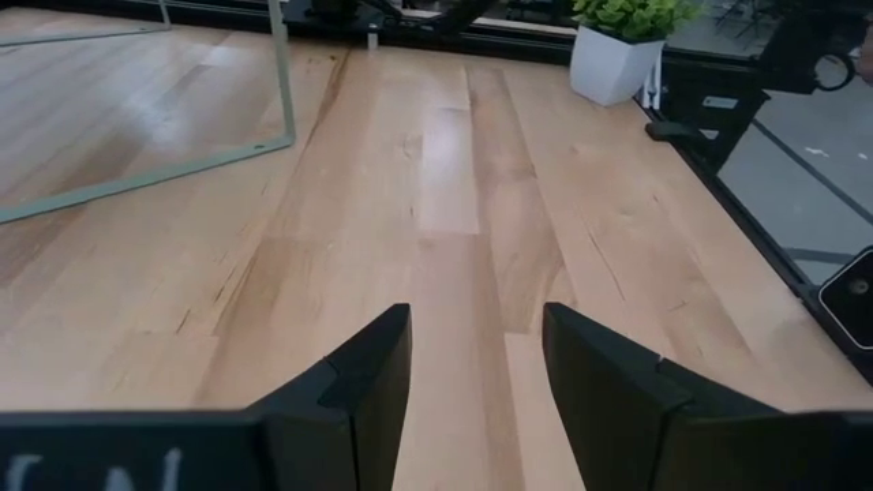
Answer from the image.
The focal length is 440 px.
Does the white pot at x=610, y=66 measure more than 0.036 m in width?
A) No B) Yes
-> B
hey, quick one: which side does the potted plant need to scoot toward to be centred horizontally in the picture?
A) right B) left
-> B
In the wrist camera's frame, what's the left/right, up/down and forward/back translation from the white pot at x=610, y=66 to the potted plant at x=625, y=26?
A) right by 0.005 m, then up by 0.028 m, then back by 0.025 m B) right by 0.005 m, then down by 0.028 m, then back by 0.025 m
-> A
